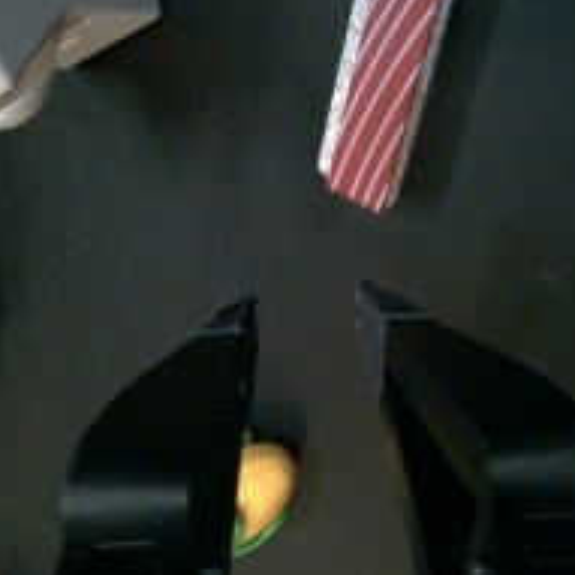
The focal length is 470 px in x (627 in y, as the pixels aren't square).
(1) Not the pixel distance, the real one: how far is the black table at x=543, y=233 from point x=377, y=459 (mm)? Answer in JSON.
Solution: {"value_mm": 122}
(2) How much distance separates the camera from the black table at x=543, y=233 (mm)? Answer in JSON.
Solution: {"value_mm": 198}
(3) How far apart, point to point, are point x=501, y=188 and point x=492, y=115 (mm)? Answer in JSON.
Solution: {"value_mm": 23}
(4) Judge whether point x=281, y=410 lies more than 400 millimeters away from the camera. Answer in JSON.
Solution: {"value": false}
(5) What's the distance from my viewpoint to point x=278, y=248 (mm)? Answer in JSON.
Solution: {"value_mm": 251}
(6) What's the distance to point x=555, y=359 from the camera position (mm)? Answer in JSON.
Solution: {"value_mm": 210}
